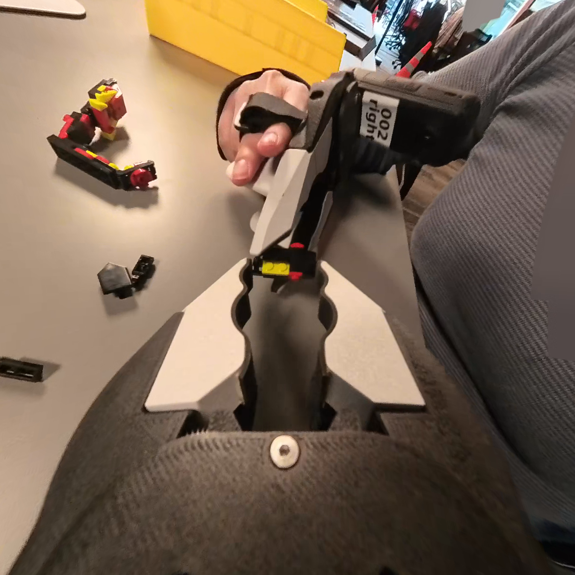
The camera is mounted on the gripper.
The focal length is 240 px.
[request] The point at x=95, y=139 to the yellow box at x=249, y=37, how far? Measure in mm. Just the number.
[reply] 296
[request] How far away does the point at x=333, y=6 sit from the point where this was shot? Measure in mm. Just the number.
[reply] 1455
[request] How far is the grey sleeve at x=497, y=217 from me, looking through this camera? Measure in mm. Just the number.
[reply] 213
[request] the black brick at x=18, y=368 or the point at x=95, y=139 nearer to camera
[reply] black brick at x=18, y=368
[request] I'm trying to tell which is farther from the camera, the subassembly at x=287, y=267 or the yellow box at x=249, y=37.
[reply] yellow box
